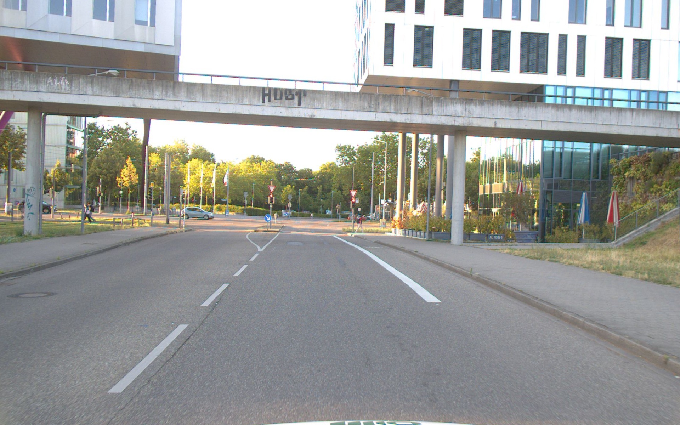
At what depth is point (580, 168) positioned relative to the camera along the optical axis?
44.5 meters

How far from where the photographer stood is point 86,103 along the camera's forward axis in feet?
85.3

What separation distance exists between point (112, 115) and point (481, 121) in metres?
18.4

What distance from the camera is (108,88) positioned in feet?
85.7

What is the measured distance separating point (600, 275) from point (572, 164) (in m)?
35.3

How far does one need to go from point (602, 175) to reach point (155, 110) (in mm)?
30973

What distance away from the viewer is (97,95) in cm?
2610

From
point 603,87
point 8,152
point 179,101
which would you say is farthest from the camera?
point 8,152

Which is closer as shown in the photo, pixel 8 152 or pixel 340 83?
pixel 340 83

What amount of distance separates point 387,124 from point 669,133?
1394 centimetres

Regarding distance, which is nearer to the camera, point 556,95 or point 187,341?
point 187,341

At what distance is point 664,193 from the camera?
1341 inches

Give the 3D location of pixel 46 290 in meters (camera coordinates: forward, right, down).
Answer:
(10.79, -5.64, 1.47)

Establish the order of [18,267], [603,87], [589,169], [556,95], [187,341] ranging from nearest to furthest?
[187,341]
[18,267]
[556,95]
[603,87]
[589,169]

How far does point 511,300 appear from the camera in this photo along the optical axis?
32.6 feet

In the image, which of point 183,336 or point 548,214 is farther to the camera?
point 548,214

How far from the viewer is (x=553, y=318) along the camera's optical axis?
26.8ft

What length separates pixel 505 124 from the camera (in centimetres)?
2763

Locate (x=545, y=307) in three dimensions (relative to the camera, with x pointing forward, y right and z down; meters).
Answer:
(9.14, 3.20, 1.50)

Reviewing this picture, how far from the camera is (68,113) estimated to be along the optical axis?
2872cm

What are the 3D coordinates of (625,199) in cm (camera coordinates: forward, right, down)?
(3837, 1878, -58)

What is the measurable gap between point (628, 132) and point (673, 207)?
4.22 meters

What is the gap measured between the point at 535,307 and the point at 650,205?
100.0 feet
